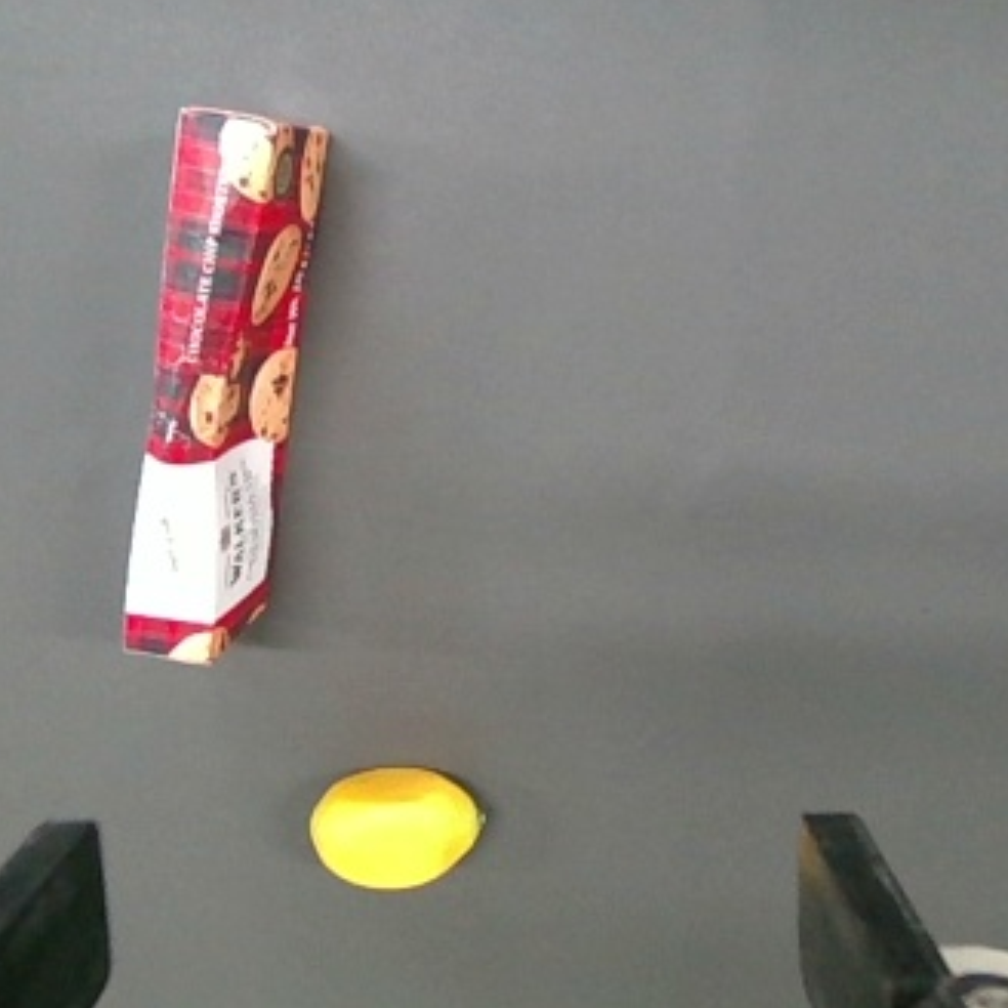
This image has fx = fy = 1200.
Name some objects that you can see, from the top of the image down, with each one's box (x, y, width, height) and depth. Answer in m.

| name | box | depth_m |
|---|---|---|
| red cookie box | [123, 108, 206, 556] | 0.463 |
| yellow lemon | [310, 768, 176, 123] | 0.570 |

